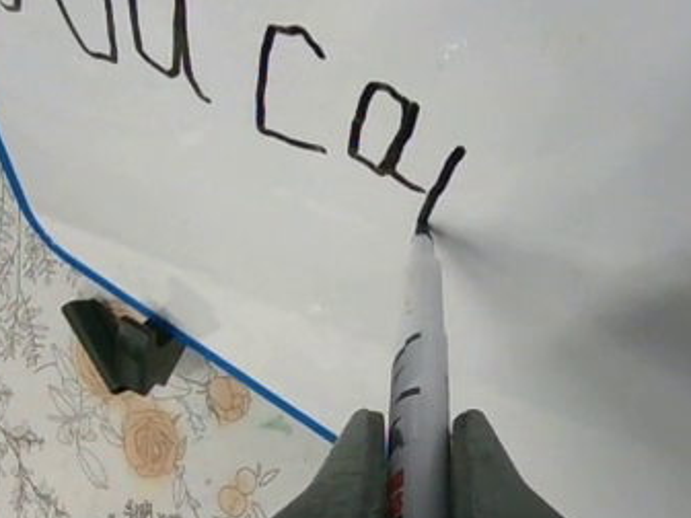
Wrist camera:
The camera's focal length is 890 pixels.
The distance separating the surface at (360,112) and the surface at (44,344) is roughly 9.6 in.
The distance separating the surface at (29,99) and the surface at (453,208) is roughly 6.0 in.
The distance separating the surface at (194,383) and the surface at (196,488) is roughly 1.6 in.
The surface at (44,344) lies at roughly 15.0 in from the camera.
